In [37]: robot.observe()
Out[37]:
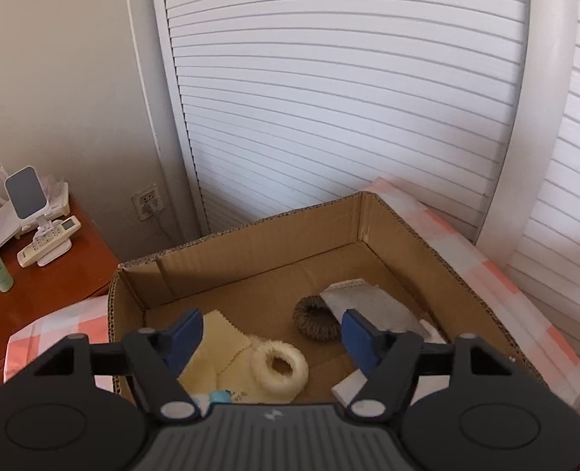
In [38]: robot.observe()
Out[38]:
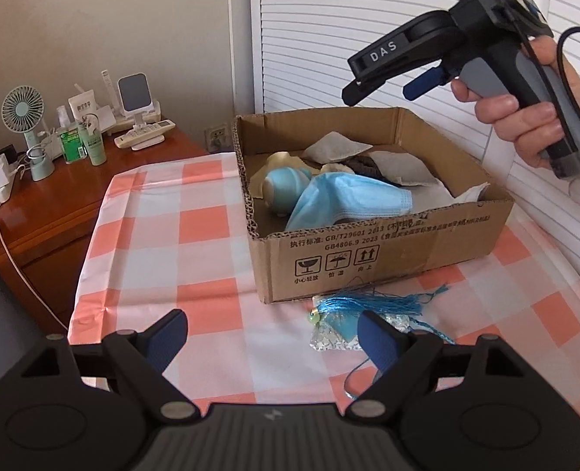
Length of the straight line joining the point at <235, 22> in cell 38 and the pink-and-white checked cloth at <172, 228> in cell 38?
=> About 781 mm.
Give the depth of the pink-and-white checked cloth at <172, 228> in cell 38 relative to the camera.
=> About 340 mm.
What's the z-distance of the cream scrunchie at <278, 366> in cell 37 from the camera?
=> Depth: 239 mm.
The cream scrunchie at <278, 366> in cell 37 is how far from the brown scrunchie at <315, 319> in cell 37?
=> About 48 mm.
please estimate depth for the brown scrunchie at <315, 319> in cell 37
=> I'd say 255 mm.
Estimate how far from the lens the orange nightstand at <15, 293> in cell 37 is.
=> Roughly 380 mm.
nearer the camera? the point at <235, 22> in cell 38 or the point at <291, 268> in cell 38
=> I'd say the point at <291, 268> in cell 38.
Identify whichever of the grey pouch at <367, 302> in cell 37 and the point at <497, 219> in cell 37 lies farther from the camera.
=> the point at <497, 219> in cell 37
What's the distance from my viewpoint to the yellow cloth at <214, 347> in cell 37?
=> It's about 243 mm away.
